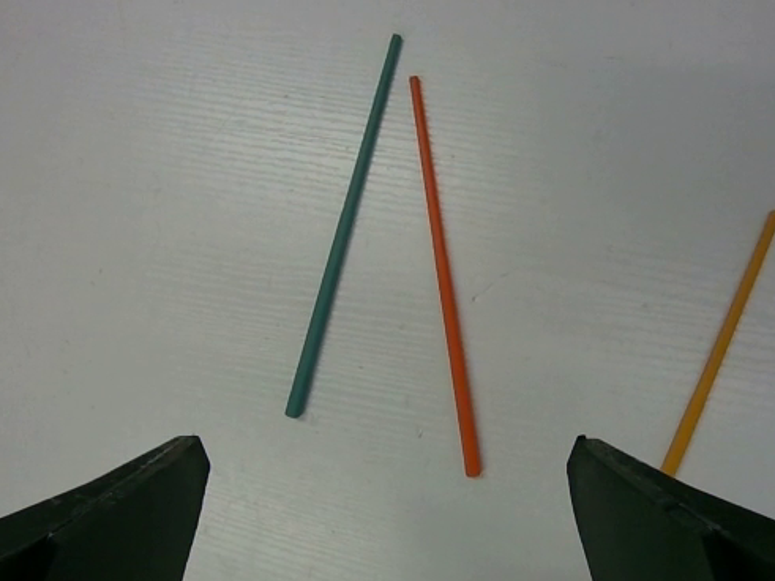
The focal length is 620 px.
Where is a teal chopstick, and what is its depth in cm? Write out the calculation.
Pixel: (343, 224)
Edge pixels: (293, 418), (399, 34)
Span in pixels = √((399 − 293)² + (418 − 34)²) = 398 px
Real span ≈ 18.8 cm
Depth = focal length × real span ÷ span in pixels = 620 × 18.8 ÷ 398 = 29.3 cm
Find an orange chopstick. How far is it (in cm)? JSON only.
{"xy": [444, 280], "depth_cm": 28.8}
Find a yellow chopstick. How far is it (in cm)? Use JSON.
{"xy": [720, 343], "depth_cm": 26.2}
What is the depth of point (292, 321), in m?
0.31
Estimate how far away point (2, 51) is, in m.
0.34
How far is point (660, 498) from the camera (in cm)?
9.9
